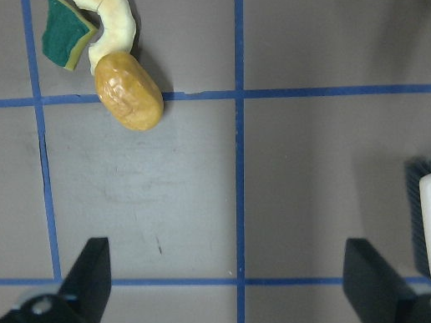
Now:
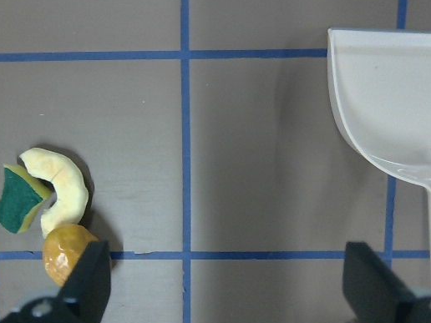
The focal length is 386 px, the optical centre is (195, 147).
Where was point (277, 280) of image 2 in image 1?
[335, 118]
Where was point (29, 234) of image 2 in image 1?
[76, 76]
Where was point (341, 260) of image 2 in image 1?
[402, 95]
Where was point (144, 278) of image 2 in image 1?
[196, 119]
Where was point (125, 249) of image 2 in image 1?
[175, 90]
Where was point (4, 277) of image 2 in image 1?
[52, 123]
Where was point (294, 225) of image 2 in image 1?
[354, 58]
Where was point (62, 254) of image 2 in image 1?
[115, 76]
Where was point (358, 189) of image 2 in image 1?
[425, 16]
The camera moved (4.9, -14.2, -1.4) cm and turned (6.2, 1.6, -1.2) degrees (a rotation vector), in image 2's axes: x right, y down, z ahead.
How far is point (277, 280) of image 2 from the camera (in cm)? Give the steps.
Match in image 1: (335, 118)
Lens distortion: small
Without the rotation = (335, 118) rotated by (-6.2, -1.6, 1.2) degrees = (323, 163)
Shift in y = 163 − 280 = -117 px
Pixels from centre = 163 − 147 = 16 px
Depth = (focal length × move down − pixels from centre × move ahead) ÷ shift = (386 × (-14.2) − 16 × (-1.4)) ÷ (-117) = (-5481.2 − (-22.4)) ÷ (-117) = -5458.8 ÷ (-117) = 46.7 cm
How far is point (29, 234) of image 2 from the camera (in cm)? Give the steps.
Match in image 1: (76, 76)
Lens distortion: small
Without the rotation = (76, 76) rotated by (-6.2, -1.6, 1.2) degrees = (67, 116)
Shift in y = 116 − 234 = -118 px
Pixels from centre = 116 − 147 = -31 px
Depth = (focal length × move down − pixels from centre × move ahead) ÷ shift = (386 × (-14.2) − (-31) × (-1.4)) ÷ (-118) = (-5481.2 − 43.4) ÷ (-118) = -5524.6 ÷ (-118) = 46.8 cm
